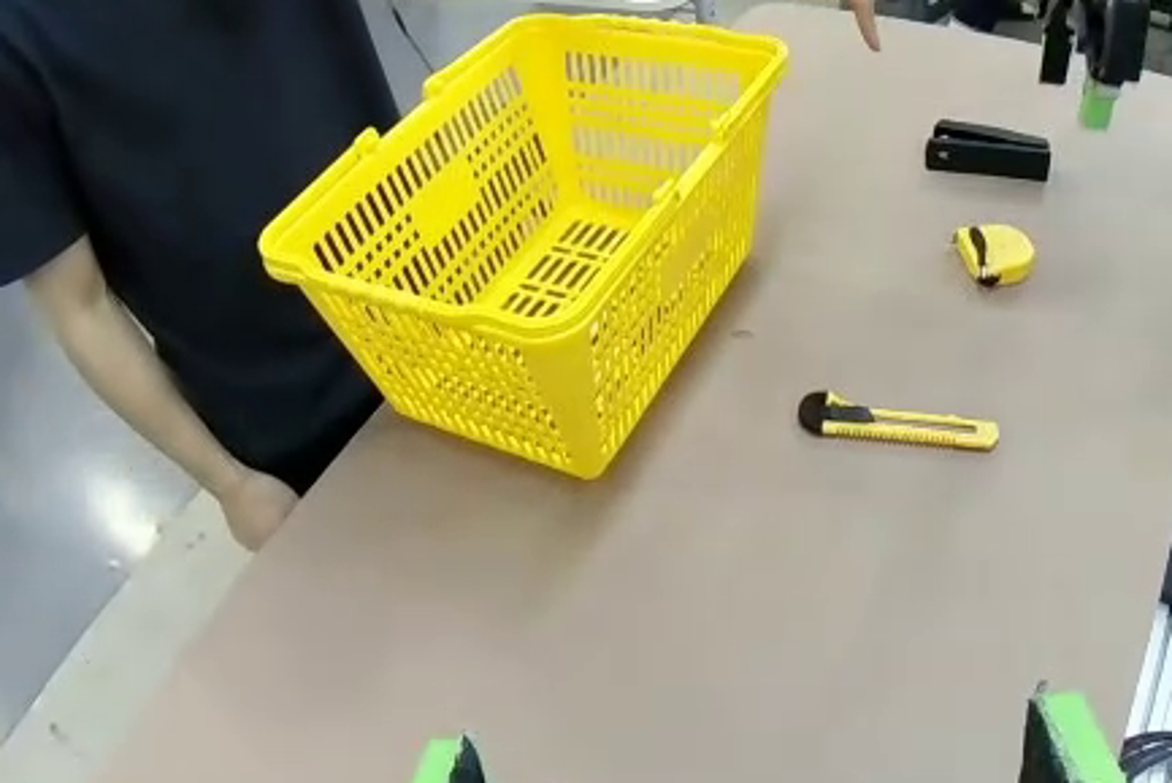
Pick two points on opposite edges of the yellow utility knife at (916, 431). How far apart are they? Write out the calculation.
Actual size ≈ 14.4 cm
Edges: (799, 409), (995, 446)
Size in the image = √((995 − 799)² + (446 − 409)²) = 199 px
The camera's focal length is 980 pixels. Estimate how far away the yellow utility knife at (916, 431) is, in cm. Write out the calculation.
Distance = focal length × actual size ÷ size in the image = 980 × 14.4 ÷ 199 = 70.9 cm
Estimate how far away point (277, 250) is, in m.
0.60
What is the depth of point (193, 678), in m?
0.61
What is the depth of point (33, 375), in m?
2.24
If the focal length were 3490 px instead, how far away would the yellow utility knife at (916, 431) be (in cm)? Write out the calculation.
Distance = focal length × actual size ÷ size in the image = 3490 × 14.4 ÷ 199 = 252.5 cm
